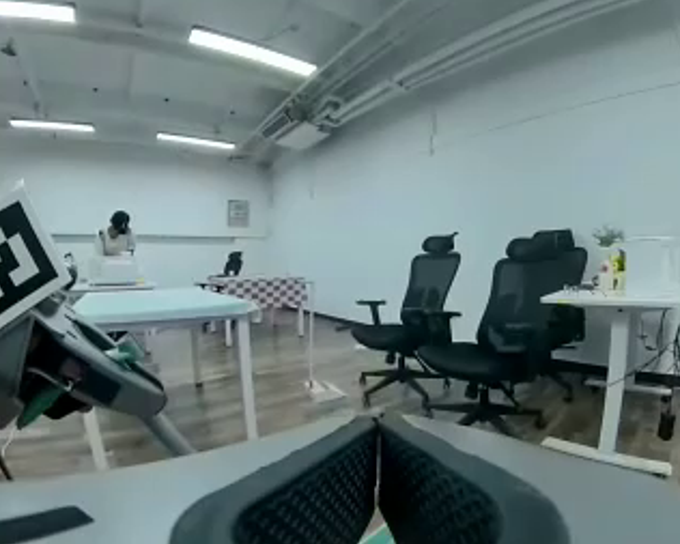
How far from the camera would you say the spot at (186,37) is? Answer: Approx. 3.03 m
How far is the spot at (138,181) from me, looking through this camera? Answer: Approx. 5.15 m
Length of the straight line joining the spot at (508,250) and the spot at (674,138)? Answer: Approx. 1.49 m
